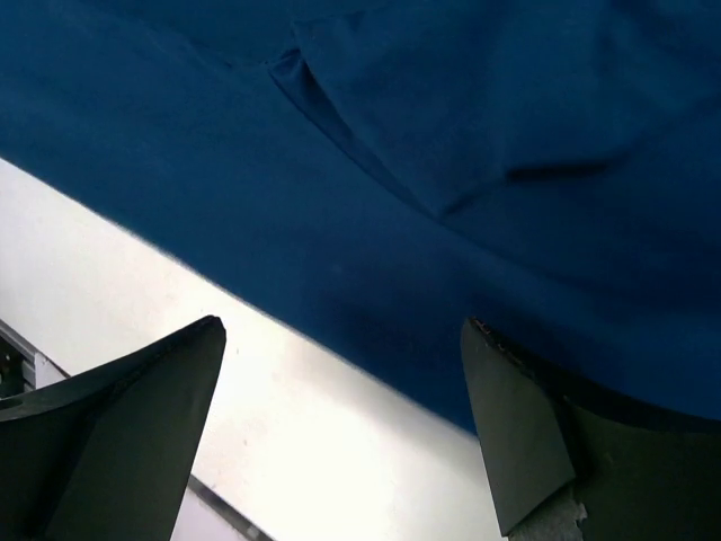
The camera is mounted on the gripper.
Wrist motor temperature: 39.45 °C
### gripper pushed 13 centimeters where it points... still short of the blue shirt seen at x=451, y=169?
No

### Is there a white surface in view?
Yes, there is.

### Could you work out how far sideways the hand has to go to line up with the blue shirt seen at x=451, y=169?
The left/right gap between the gripper fingers and the blue shirt seen at x=451, y=169 measures 4.1 centimeters right.

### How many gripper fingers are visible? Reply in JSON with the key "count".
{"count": 2}

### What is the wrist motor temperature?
39.45 °C

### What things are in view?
Blue fabric, white surface, dark gripper fingers

